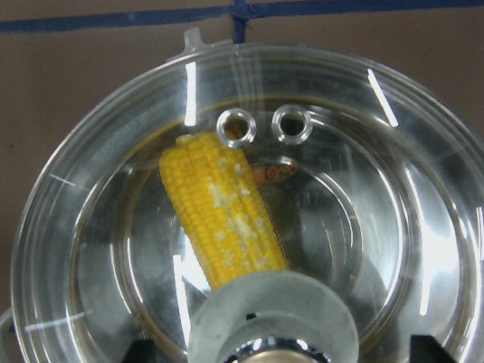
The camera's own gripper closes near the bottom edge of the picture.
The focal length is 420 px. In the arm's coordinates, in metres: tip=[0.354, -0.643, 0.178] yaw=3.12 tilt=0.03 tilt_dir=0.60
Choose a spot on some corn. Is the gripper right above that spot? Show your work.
Corn: pixel (209, 185)
Spot straight below the gripper: (279, 346)
Error right in the image ~ -0.034 m
Error up in the image ~ 0.054 m
Image right, in the arm's axes = (cos(yaw), sin(yaw)) = (cos(3.12), sin(3.12)) = (-1.000, 0.022)
Image up, in the arm's axes = (-sin(yaw), cos(yaw)) = (-0.022, -1.000)
Move = error right * image right + error up * image up = -0.034 * (-1.000, 0.022) + 0.054 * (-0.022, -1.000) = (0.033, -0.055) m
Goal = tip + move = (0.354, -0.643) + (0.033, -0.055) = (0.387, -0.698) m
Distance to move = sqrt(0.033**2 + (-0.055)**2) = 0.064 m
Lined up (within 0.02 m)? 0.064 >= 0.02, so no
